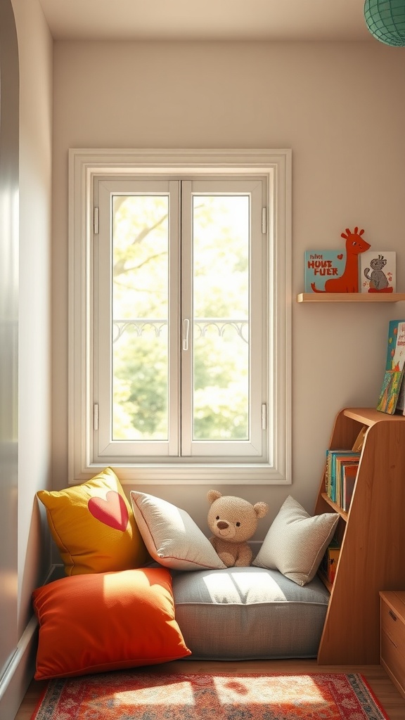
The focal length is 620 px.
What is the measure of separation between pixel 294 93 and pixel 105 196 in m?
1.00

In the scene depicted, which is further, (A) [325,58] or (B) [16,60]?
(A) [325,58]

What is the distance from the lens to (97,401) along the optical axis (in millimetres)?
2957

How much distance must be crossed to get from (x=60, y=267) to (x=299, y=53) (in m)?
1.48

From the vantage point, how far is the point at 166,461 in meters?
2.96

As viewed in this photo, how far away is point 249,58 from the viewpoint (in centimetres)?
285

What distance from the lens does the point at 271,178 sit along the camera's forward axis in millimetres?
2906

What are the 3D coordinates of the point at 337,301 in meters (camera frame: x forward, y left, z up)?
(2.72, -0.59, 0.26)

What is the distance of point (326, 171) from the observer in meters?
2.86

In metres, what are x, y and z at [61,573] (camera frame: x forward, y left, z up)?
(2.84, 0.65, -0.98)

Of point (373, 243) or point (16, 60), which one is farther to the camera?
point (373, 243)

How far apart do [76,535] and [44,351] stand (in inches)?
31.1

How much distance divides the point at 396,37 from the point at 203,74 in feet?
3.95

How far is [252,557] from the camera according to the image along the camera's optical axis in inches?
110

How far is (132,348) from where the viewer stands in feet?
9.77

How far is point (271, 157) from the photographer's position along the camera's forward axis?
283cm

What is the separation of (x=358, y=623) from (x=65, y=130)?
2439 millimetres

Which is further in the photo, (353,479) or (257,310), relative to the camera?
(257,310)

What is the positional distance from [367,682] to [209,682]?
0.56m

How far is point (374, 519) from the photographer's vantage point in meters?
2.28

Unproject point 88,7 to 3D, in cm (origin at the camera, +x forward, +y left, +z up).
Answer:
(257, 48, 147)
